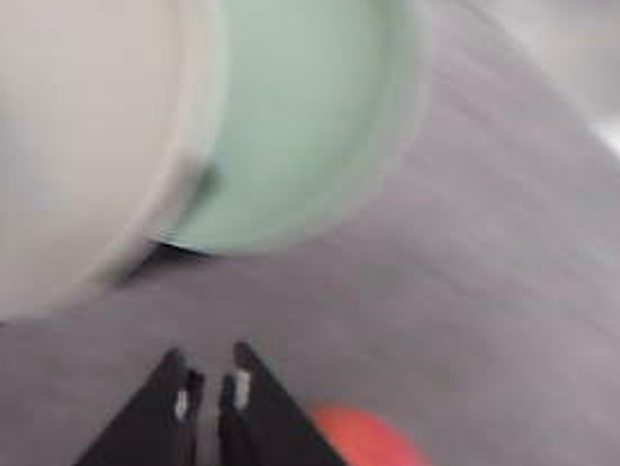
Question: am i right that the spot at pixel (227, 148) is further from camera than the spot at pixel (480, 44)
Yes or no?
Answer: no

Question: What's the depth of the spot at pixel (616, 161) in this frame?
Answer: 103.1 centimetres

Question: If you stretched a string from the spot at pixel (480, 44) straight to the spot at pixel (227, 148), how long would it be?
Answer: 54.7 centimetres

